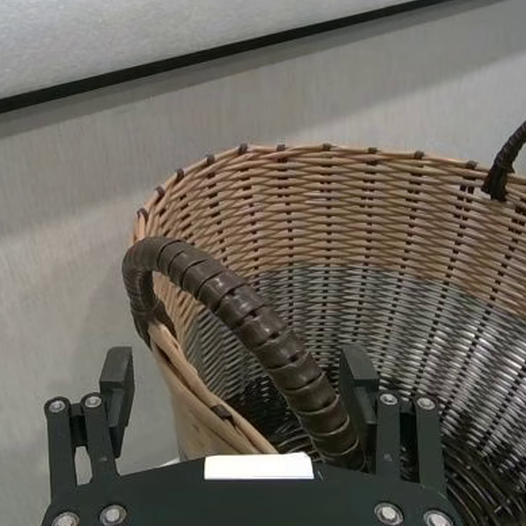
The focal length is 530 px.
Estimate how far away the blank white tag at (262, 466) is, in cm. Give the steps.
True size ≈ 2.2 cm
Opposite edges: (204, 466), (311, 466)
Size in pixels = 311 - 204 = 107 px
Depth = focal length × true size / size in pixels = 530 × 2.2 / 107 = 10.9 cm
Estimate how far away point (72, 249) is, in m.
0.513
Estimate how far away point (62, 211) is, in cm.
49.4
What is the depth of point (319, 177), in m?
0.473
